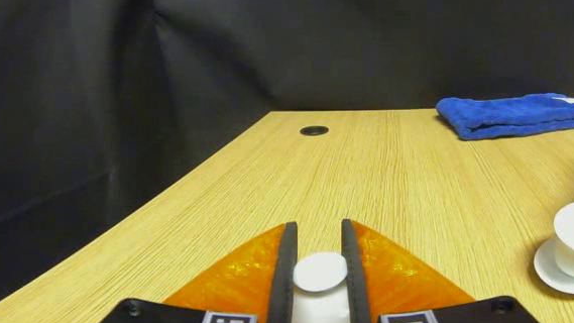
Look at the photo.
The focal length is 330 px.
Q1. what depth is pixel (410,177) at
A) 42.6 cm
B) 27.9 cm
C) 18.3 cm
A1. A)

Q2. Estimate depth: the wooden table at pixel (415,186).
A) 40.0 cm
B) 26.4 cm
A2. A)

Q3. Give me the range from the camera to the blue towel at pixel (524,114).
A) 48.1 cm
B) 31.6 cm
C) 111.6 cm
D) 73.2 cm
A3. A)

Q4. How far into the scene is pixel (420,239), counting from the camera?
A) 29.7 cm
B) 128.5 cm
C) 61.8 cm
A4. A)

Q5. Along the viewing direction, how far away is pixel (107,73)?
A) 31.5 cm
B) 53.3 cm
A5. B)

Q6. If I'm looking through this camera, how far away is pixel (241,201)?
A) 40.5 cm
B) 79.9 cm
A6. A)

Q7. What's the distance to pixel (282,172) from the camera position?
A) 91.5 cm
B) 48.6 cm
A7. B)

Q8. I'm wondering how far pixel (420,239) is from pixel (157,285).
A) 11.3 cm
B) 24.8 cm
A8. B)

